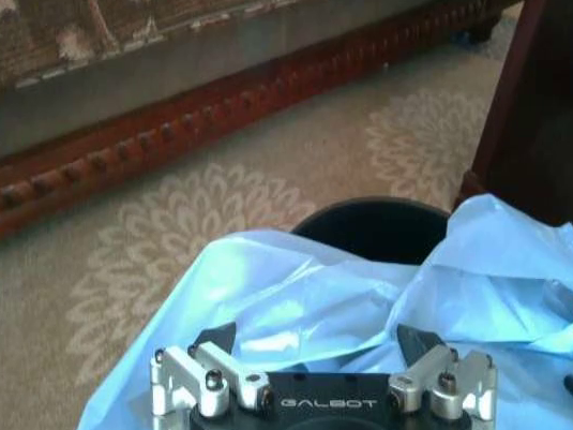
As far as I can tell, the spot at (452,395) is 0.116 m from the camera.
Of the pair the spot at (126,226) and the spot at (122,92), the one farther out is the spot at (126,226).
As far as I can tell, the spot at (236,210) is 0.681 m from the camera.
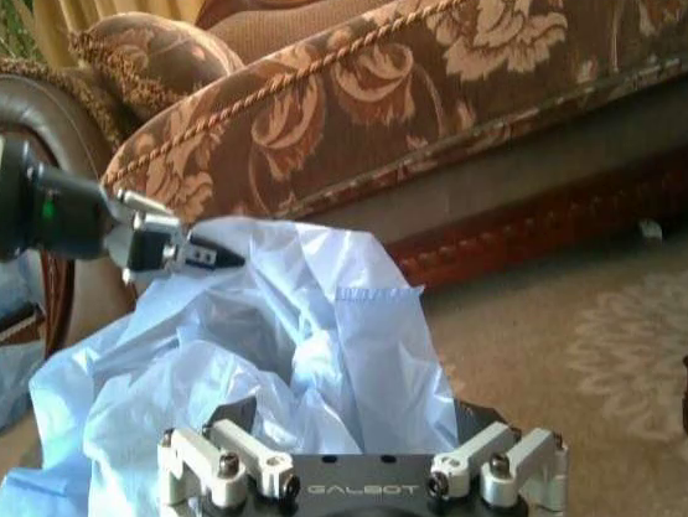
As far as I can tell, the spot at (627,336) is 0.638 m from the camera.
Of the pair the spot at (232,487) and the spot at (355,3), the one farther out is the spot at (355,3).
As far as I can tell, the spot at (386,495) is 0.126 m from the camera.
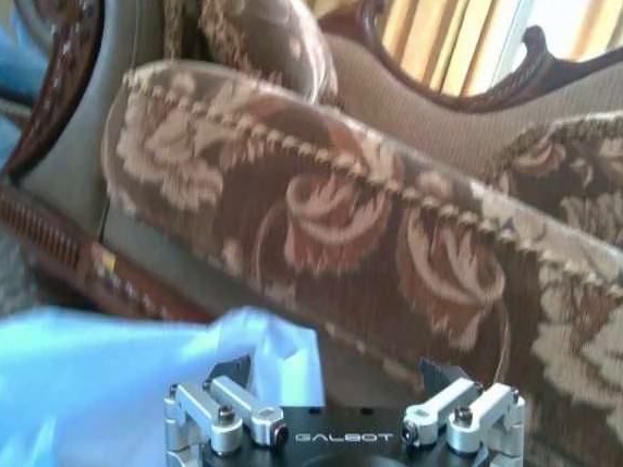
As far as I can tell, the spot at (476,80) is 1.819 m from the camera.
Of the pair the spot at (395,348) and the spot at (100,212), the one farther out is the spot at (100,212).
As far as I can tell, the spot at (284,158) is 0.486 m from the camera.
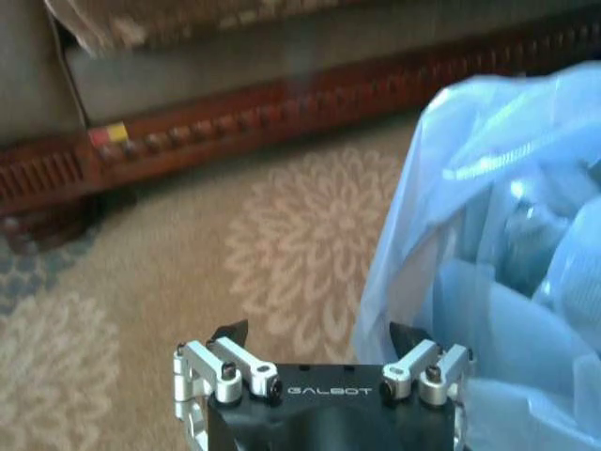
As far as I can tell, the spot at (290,27) is 0.536 m from the camera.
Of the pair the spot at (23,236) and the spot at (54,20), the one farther out is the spot at (23,236).
As far as I can tell, the spot at (18,368) is 0.419 m from the camera.
